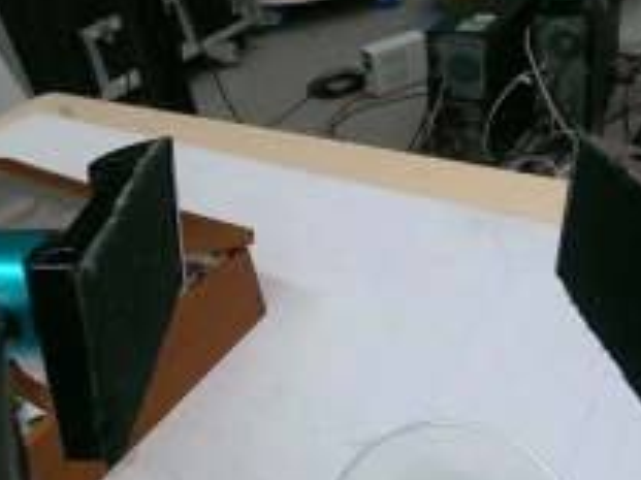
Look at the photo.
* **the spot at (134,100) range from camera:** 2.28 metres
* **the spot at (466,134) range from camera:** 1.74 metres
* **the spot at (209,75) range from camera:** 2.64 metres
* **the spot at (484,475) range from camera:** 0.21 metres
* **the spot at (221,13) range from camera:** 2.66 metres
* **the spot at (32,63) range from camera:** 2.09 metres
* **true distance the spot at (32,63) to the spot at (134,100):** 0.34 metres
* **the spot at (38,131) camera depth:** 0.72 metres
